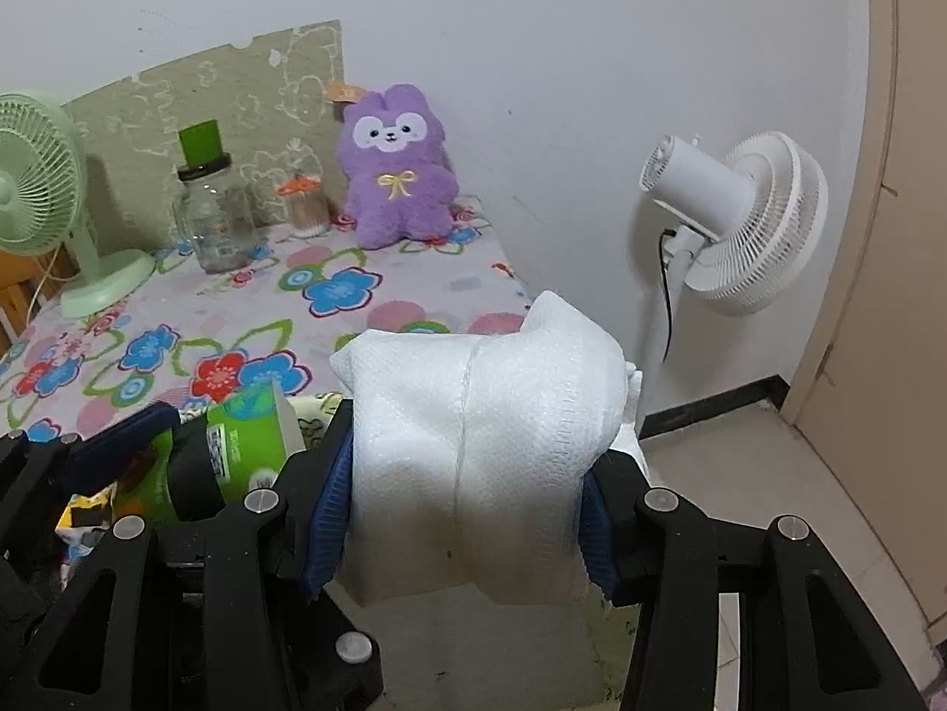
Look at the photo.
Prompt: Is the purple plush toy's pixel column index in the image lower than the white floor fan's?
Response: yes

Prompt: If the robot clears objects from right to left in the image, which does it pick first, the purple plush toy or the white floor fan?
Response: the white floor fan

